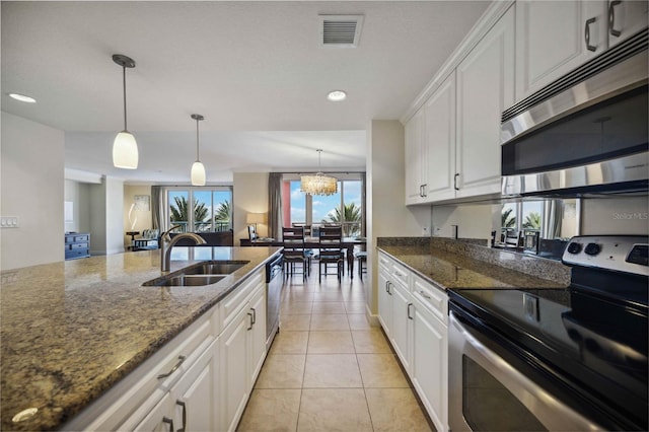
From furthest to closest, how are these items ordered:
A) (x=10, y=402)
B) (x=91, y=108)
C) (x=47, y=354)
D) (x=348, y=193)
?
(x=348, y=193), (x=91, y=108), (x=47, y=354), (x=10, y=402)

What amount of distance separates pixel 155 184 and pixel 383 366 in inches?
389

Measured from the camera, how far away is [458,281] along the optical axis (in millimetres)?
1330

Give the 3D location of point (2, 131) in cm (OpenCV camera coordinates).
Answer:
(-331, -87, 264)

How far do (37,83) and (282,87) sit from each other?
1949 millimetres

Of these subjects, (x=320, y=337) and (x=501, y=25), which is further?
(x=320, y=337)

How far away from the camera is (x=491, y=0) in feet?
4.22

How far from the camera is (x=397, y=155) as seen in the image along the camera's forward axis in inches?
115

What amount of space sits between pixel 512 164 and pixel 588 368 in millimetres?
878

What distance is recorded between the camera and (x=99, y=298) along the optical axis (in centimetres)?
105

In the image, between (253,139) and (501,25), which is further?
(253,139)

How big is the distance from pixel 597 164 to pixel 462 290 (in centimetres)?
67

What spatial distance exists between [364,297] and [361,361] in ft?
5.67

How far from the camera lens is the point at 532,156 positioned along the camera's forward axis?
3.54ft

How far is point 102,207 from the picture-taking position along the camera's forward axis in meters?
8.04

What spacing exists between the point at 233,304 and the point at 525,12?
1951 mm

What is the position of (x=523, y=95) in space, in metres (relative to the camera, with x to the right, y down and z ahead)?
(0.90, -0.54, 1.16)

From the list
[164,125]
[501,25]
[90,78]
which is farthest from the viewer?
[164,125]

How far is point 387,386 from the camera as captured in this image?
186 cm

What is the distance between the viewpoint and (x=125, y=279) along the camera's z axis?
1365 mm

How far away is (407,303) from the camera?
1.80 meters

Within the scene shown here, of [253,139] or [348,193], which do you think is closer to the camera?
[253,139]

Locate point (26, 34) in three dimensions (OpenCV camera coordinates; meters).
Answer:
(-1.74, -1.06, 1.50)
